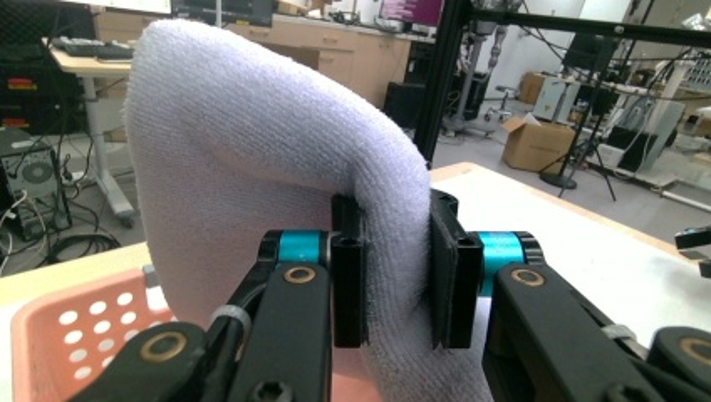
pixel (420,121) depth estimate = 1.61 m.
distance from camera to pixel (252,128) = 0.08 m.
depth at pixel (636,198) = 2.64 m.
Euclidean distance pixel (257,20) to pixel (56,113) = 1.37 m.
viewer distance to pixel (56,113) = 2.13 m.
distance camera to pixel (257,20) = 1.81 m.
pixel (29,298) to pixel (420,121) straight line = 1.47 m.
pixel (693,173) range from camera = 3.28 m.
